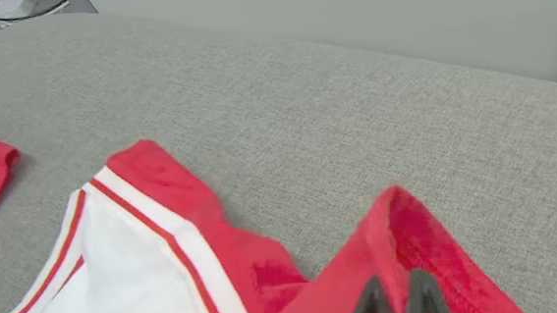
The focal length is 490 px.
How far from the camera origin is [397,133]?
26.3 centimetres

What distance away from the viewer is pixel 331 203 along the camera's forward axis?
0.788ft

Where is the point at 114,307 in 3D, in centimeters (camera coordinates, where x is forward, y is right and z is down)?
(21.6, -6.8, 6.4)

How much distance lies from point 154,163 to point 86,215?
40 millimetres

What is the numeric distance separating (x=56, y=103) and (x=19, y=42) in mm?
153

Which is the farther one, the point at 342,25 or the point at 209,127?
the point at 342,25

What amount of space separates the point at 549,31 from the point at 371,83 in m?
0.361

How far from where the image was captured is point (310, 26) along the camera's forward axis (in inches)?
30.90

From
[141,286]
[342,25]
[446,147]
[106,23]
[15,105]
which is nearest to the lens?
[141,286]

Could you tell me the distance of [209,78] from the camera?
0.363m

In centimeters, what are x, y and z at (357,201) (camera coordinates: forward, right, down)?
(23.6, 3.8, 2.1)

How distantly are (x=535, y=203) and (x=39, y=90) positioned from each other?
0.370 meters

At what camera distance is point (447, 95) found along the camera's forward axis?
0.278 metres

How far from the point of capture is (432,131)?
25.6 centimetres

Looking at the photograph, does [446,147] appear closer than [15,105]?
Yes

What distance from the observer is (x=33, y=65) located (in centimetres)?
46.4

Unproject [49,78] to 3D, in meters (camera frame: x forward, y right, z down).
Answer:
(0.434, -0.171, -0.057)

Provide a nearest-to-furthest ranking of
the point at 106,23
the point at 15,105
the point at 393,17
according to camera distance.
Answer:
the point at 15,105 → the point at 106,23 → the point at 393,17

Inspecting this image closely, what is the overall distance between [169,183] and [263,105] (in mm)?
91

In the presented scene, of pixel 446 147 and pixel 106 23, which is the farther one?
pixel 106 23

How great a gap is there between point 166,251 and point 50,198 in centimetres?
13.5

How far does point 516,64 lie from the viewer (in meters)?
0.591

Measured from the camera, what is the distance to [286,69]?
0.346 m
